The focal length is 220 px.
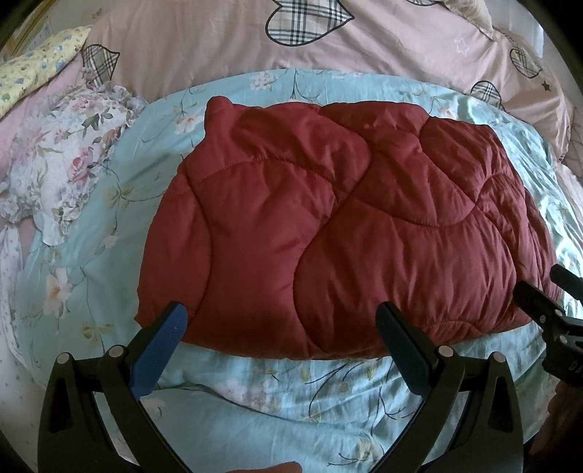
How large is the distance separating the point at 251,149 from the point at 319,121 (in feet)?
0.281

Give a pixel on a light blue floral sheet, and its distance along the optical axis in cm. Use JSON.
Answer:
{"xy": [255, 397], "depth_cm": 17.6}

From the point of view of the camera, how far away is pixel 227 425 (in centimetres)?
15.1

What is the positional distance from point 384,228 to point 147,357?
16.2 cm

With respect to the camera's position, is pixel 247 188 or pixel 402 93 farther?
pixel 402 93

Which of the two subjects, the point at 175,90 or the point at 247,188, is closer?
the point at 247,188

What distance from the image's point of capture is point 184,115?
0.411 m

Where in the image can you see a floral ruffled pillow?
(69, 159)

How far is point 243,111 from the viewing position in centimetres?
25.6

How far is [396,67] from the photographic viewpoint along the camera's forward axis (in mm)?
381

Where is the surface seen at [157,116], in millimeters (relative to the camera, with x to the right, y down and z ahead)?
(-299, -295, 429)

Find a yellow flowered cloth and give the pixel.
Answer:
[33, 69]

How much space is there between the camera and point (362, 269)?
0.459ft

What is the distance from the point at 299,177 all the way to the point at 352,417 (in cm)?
23.8

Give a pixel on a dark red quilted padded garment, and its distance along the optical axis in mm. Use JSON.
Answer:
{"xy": [342, 225], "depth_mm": 165}

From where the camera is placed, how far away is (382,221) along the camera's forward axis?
0.155 metres

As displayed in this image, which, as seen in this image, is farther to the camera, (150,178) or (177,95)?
(177,95)

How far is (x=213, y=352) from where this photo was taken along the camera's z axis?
196mm

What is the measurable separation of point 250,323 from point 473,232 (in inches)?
7.48

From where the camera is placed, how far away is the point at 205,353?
0.195 m

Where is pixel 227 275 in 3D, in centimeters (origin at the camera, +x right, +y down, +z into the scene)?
(-3.7, 2.7, 15.3)
